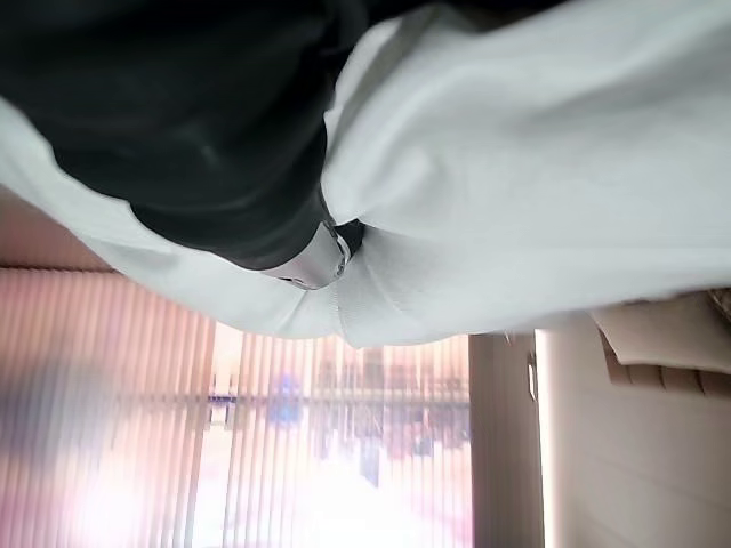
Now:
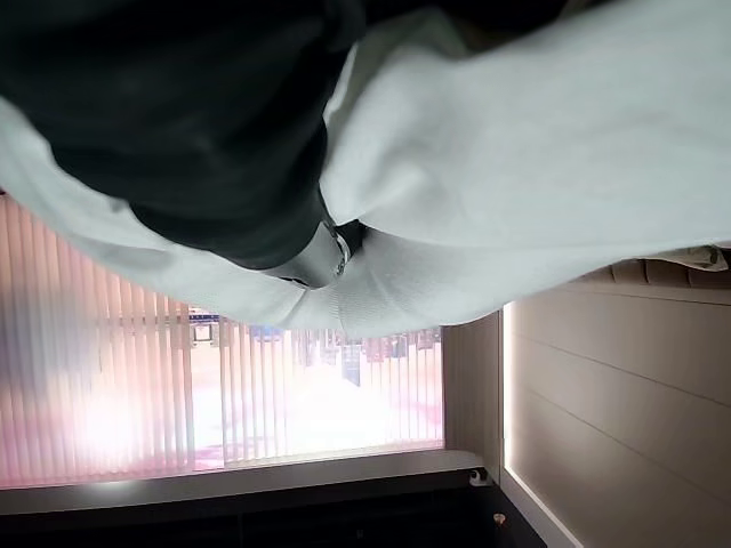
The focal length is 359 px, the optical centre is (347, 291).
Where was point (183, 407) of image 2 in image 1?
[187, 497]
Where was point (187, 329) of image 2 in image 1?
[205, 409]
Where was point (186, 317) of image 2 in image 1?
[205, 398]
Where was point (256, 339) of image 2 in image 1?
[272, 425]
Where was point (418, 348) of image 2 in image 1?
[445, 447]
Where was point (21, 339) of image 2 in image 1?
[40, 410]
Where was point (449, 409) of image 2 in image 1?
[481, 524]
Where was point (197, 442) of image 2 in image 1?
[194, 542]
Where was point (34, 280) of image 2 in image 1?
[66, 351]
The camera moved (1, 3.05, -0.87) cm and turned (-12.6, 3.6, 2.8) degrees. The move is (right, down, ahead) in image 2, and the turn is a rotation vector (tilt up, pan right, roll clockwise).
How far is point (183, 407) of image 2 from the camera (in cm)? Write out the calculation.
In image 1: (187, 497)
Lens distortion: small
Without the rotation = (187, 497) rotated by (12.6, -3.6, -2.8) degrees = (184, 414)
Disparity in y = 414 - 407 = 7 px, too small to triangulate
Depth by eye ≈ 183.2 cm
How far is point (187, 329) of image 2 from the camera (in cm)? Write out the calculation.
In image 1: (205, 409)
Lens distortion: small
Without the rotation = (205, 409) rotated by (12.6, -3.6, -2.8) degrees = (190, 335)
Disparity in y = 335 - 329 = 6 px, too small to triangulate
Depth by eye ≈ 179.3 cm
